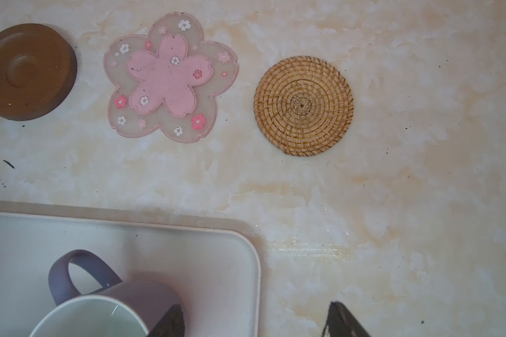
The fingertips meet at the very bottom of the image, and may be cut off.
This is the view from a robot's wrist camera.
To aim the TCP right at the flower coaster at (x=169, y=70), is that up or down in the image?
Up
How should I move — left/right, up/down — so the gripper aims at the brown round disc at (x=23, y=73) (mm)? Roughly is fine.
Left by 262 mm; up by 62 mm
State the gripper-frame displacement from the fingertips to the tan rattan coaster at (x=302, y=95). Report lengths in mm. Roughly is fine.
Right by 52 mm; up by 42 mm; forward by 222 mm
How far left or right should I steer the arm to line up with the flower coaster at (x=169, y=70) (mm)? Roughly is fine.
Left by 99 mm
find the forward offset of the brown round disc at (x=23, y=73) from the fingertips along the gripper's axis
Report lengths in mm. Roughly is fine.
Approx. 235 mm
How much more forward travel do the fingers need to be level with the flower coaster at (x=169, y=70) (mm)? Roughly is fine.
Approx. 245 mm
